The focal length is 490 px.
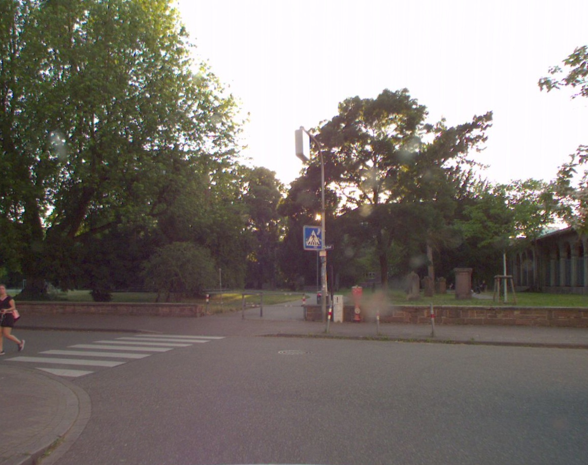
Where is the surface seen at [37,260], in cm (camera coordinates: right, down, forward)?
(-1201, 128, 2194)

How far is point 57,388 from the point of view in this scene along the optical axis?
6.78 m

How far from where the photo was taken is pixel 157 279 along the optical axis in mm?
20917

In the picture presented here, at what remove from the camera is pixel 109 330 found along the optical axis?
1600 cm

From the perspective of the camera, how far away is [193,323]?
670 inches

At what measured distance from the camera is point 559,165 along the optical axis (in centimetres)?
1527

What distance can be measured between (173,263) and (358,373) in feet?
46.8

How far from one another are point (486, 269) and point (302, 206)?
28.0 metres

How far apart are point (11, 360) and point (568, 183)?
50.0 ft

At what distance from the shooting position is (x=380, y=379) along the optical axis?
7286 mm

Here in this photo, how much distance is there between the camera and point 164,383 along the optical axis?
7183mm

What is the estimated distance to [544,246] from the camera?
54.7 meters

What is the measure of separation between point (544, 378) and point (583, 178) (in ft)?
29.2

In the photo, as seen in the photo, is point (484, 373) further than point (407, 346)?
No

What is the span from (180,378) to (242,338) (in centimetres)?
555

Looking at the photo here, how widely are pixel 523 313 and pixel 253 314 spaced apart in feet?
30.8

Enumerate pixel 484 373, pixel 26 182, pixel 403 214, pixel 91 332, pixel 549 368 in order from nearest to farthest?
pixel 484 373, pixel 549 368, pixel 91 332, pixel 26 182, pixel 403 214

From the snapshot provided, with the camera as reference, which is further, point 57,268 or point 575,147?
point 57,268

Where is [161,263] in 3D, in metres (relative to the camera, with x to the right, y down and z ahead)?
(-5.69, 1.31, 20.37)

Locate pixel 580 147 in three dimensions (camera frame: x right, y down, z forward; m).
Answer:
(8.42, -2.44, 15.82)

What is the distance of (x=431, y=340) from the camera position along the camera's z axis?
12733mm

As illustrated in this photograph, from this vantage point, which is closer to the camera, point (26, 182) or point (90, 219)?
point (26, 182)

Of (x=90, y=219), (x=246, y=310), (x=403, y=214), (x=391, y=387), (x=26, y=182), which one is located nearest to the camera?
(x=391, y=387)
